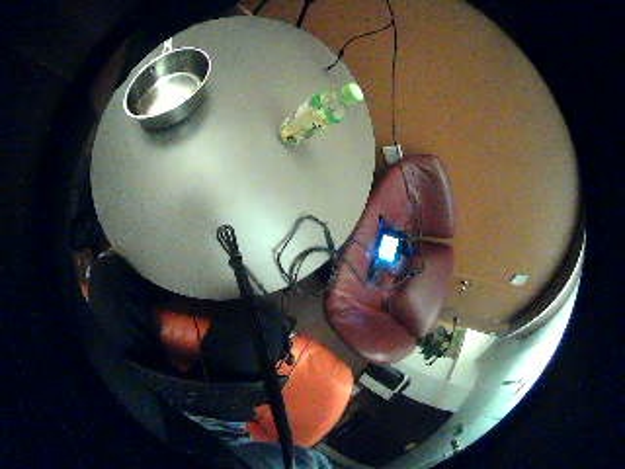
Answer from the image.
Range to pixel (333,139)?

Approx. 40.0 cm.

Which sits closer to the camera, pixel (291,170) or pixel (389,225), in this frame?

Pixel (291,170).

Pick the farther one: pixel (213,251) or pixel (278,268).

Pixel (278,268).

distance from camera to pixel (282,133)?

Approx. 29.8 cm.

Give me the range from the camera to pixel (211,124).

Approx. 22.3 cm.

